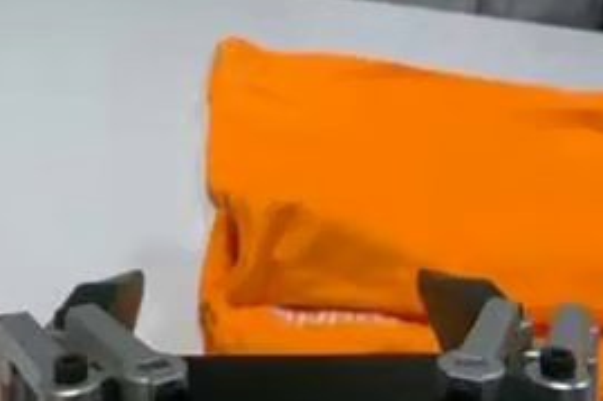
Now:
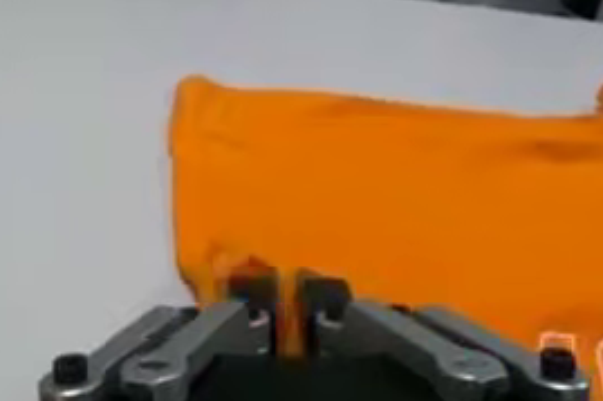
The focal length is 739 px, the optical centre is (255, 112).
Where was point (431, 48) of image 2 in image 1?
[486, 66]
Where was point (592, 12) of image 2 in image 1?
out of view
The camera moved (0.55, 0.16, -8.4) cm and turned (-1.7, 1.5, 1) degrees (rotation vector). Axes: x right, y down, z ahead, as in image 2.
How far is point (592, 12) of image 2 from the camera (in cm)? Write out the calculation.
Match in image 1: out of view, so can't triangulate
Depth ≈ 194.9 cm
